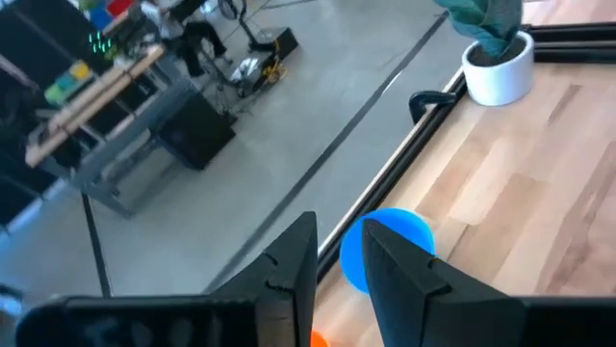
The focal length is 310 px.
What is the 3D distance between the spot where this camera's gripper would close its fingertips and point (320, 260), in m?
0.364

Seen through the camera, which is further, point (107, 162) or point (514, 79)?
point (107, 162)

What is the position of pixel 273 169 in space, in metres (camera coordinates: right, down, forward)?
(-0.251, -0.051, 2.135)

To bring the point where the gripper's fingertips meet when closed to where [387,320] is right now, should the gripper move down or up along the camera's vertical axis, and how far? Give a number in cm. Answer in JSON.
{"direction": "down", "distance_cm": 1.8}

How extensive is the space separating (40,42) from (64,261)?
2009mm

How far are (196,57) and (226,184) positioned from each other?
51.34 inches

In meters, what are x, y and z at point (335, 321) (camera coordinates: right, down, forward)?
(0.033, 0.190, 0.408)

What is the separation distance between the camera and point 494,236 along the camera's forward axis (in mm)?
379

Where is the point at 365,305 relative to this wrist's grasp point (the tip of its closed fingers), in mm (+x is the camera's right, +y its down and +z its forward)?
(61, 147, 293)

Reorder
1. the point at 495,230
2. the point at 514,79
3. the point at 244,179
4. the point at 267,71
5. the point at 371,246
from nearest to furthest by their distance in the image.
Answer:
the point at 371,246 < the point at 495,230 < the point at 514,79 < the point at 244,179 < the point at 267,71

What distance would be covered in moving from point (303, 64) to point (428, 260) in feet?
10.058

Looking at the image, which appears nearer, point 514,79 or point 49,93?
point 514,79

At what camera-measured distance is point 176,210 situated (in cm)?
242.5

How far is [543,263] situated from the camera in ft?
1.107

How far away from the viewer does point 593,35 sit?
0.485 m

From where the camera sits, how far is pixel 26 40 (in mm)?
2757

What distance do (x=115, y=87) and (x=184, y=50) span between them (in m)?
0.719

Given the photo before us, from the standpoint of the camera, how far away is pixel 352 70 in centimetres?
245.4

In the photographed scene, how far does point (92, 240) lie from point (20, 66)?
1.686 m

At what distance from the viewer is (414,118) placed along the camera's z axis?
0.590 metres

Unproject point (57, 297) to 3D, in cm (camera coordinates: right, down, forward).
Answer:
(-206.5, 98.3, 251.2)

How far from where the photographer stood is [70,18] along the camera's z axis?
2.980 meters

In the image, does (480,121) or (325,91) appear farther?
(325,91)

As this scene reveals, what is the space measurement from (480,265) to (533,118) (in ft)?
0.806

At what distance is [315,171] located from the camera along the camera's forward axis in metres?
1.913

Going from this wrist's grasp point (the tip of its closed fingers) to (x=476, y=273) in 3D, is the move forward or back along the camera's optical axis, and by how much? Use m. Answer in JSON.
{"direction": "forward", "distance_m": 0.254}

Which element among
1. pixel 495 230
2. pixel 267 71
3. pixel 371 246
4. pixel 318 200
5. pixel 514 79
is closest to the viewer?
pixel 371 246
